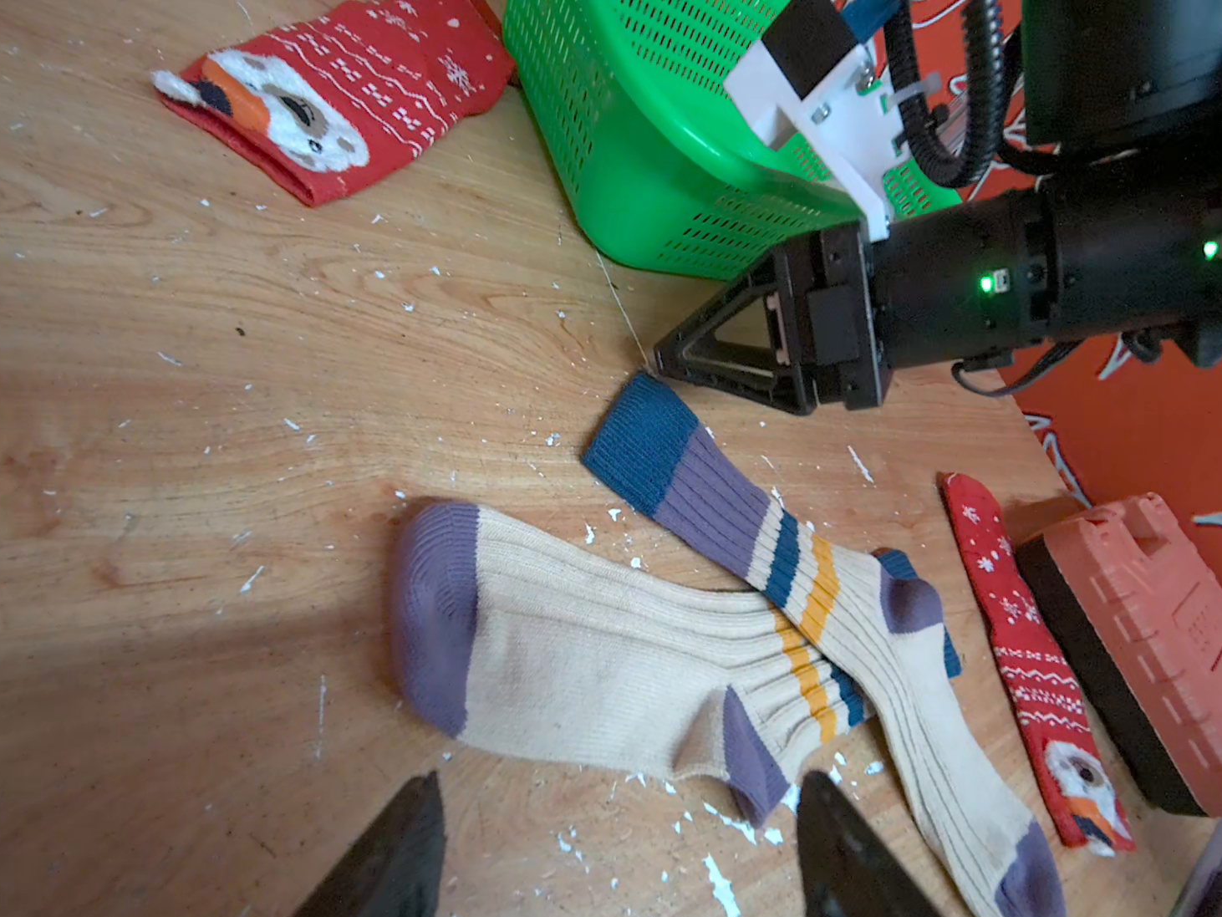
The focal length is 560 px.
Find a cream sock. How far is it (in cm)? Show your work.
Location: (566, 659)
Opposite edges: (590, 764), (648, 576)
Span in the image = √((648 − 590)² + (764 − 576)²) = 197 px
True span ≈ 7.4 cm
Distance from the camera = focal length × true span ÷ span in the image = 560 × 7.4 ÷ 197 = 21.0 cm
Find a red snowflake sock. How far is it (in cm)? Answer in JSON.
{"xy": [1046, 695], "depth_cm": 36.2}
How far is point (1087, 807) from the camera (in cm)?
32.1
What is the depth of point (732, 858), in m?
0.21
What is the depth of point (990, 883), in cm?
27.1
